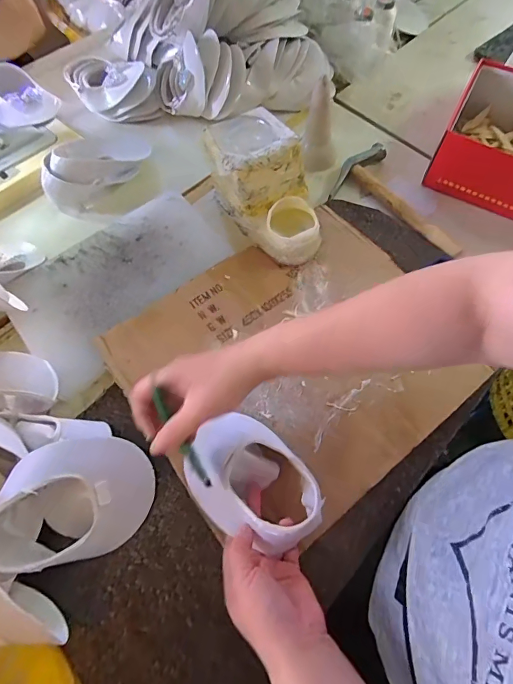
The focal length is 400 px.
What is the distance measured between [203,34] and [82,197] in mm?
346

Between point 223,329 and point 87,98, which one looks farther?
point 87,98

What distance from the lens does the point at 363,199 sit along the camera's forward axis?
61.4 centimetres

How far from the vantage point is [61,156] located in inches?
23.80

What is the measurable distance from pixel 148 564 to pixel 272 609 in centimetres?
16.0

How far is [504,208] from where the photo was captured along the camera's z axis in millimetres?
594

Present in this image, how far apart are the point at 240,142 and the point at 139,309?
0.854 feet

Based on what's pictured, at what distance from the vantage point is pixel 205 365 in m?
0.357

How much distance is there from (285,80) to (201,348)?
20.23 inches

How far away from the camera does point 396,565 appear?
1.296ft

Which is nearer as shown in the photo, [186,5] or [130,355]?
[130,355]

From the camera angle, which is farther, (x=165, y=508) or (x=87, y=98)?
(x=87, y=98)

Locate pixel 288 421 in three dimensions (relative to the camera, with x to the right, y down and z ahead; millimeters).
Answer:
(40, 90, 482)

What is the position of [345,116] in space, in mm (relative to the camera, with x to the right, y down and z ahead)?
(169, -426, 699)

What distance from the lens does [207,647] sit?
42.3 cm

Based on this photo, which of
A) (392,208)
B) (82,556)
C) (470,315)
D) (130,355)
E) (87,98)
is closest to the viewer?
(470,315)

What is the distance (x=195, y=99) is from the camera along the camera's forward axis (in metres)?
0.670

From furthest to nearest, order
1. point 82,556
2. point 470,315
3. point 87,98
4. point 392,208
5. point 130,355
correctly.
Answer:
point 87,98 → point 392,208 → point 130,355 → point 82,556 → point 470,315

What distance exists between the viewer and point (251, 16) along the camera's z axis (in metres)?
0.622

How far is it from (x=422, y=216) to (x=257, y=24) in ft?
1.425

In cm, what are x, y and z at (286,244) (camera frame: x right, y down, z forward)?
(4.2, -13.6, 52.8)

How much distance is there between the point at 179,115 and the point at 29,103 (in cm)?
28.3

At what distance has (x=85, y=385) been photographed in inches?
20.92
